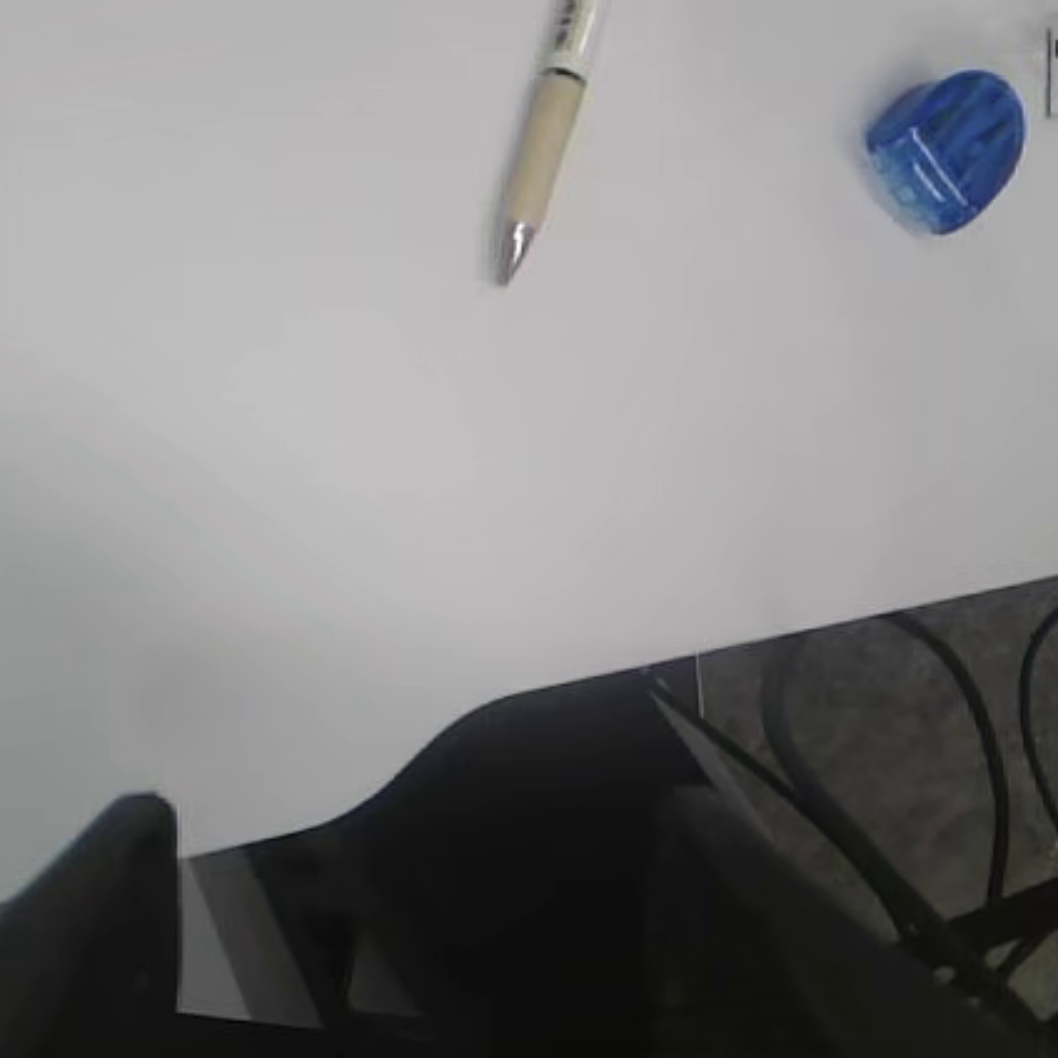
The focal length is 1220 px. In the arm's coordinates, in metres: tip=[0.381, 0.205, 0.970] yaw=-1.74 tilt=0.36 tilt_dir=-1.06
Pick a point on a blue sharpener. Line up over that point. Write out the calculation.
Blue sharpener: pixel (944, 150)
Going straight down, the gripper lands at: (186, 571)
Gap right in the image: about 0.207 m
Gap up in the image: about 0.112 m
Image right, in the arm's axes = (cos(yaw), sin(yaw)) = (cos(-1.74), sin(-1.74)) = (-0.168, -0.986)
Image up, in the arm's axes = (-sin(yaw), cos(yaw)) = (0.986, -0.168)
Move = gap right * image right + gap up * image up = 0.207 * (-0.168, -0.986) + 0.112 * (0.986, -0.168) = (0.076, -0.223) m
New position = tip + move = (0.381, 0.205) + (0.076, -0.223) = (0.457, -0.018) m
Length of the move = sqrt(0.076^2 + (-0.223)^2) = 0.236 m
Lined up already (within 0.02 m)? 0.236 >= 0.02, so no
